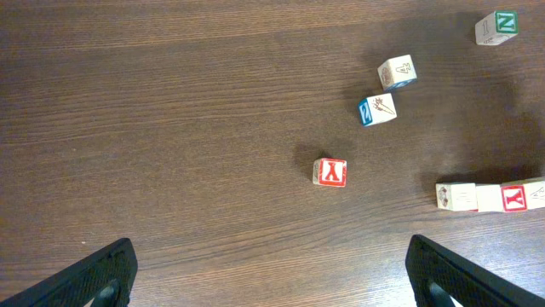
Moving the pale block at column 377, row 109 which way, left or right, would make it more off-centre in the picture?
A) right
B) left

A) right

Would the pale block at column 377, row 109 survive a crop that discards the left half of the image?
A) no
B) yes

B) yes

